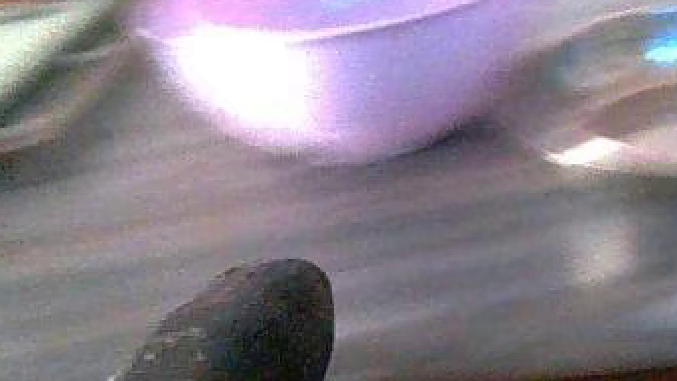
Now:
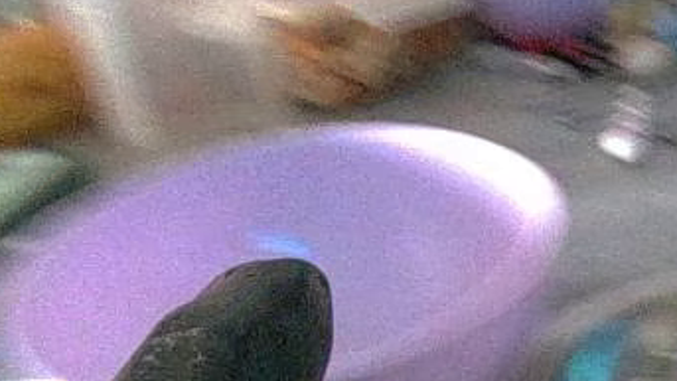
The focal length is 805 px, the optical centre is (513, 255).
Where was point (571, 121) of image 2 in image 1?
out of view
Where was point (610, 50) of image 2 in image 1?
out of view
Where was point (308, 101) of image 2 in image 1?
out of view
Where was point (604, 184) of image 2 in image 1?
out of view
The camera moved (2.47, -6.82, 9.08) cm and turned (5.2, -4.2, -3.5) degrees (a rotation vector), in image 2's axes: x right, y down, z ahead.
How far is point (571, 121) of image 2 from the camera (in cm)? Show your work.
In image 1: out of view, so can't triangulate
Estimated depth ~ 40.2 cm
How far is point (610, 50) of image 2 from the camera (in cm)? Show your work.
In image 1: out of view, so can't triangulate
Estimated depth ~ 48.6 cm
